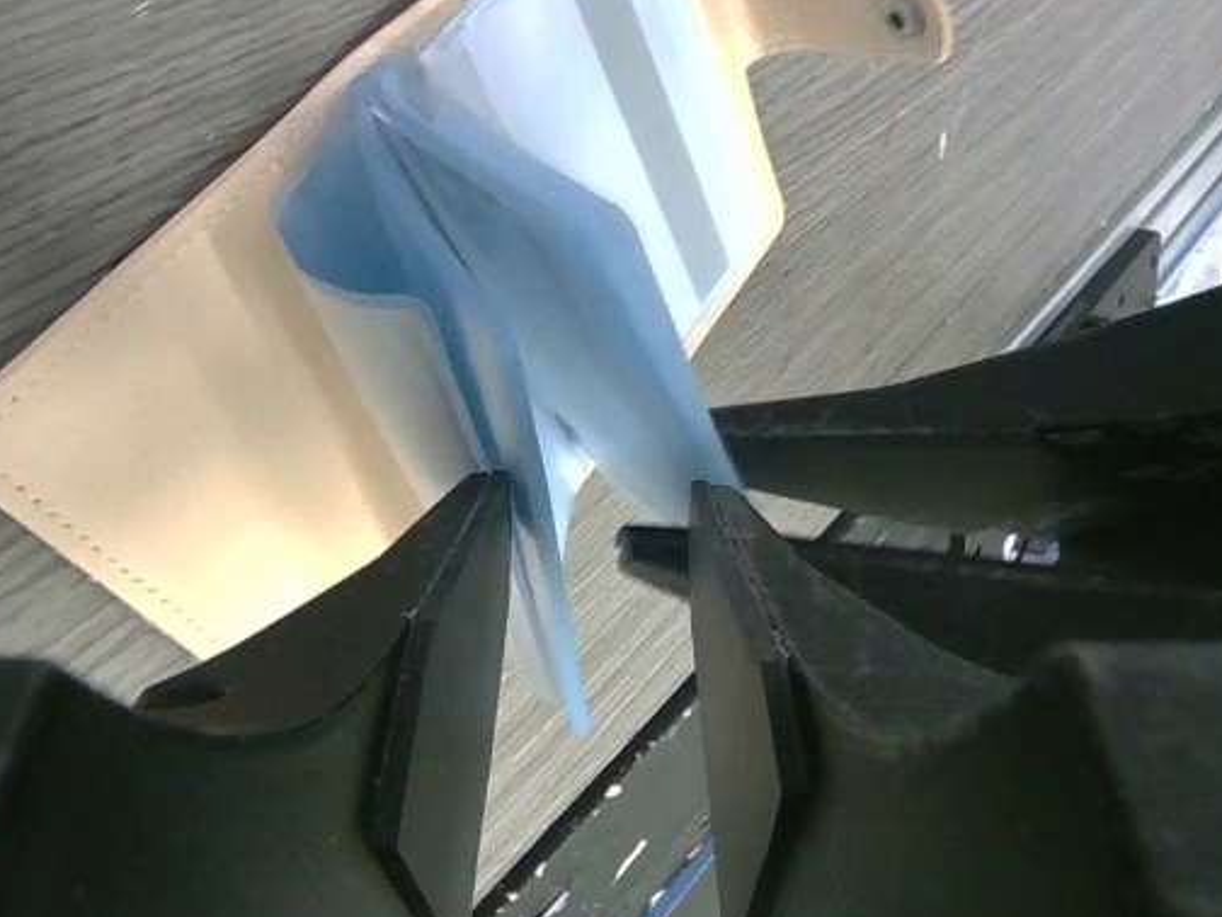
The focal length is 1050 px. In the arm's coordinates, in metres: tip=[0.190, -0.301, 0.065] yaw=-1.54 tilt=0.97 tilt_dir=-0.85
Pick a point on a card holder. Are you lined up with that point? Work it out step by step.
Card holder: pixel (217, 452)
Where the gripper would land if lowered straight down: (411, 428)
Offset right in the image: about -0.029 m
Offset up in the image: about 0.002 m
Image right, in the arm's axes = (cos(yaw), sin(yaw)) = (cos(-1.54), sin(-1.54)) = (0.031, -1.000)
Image up, in the arm's axes = (-sin(yaw), cos(yaw)) = (1.000, 0.031)
Move = offset right * image right + offset up * image up = -0.029 * (0.031, -1.000) + 0.002 * (1.000, 0.031) = (0.001, 0.029) m
New position = tip + move = (0.190, -0.301) + (0.001, 0.029) = (0.191, -0.272) m
Distance to move = sqrt(0.001^2 + 0.029^2) = 0.029 m
Lined up (within 0.02 m)? 0.029 >= 0.02, so no
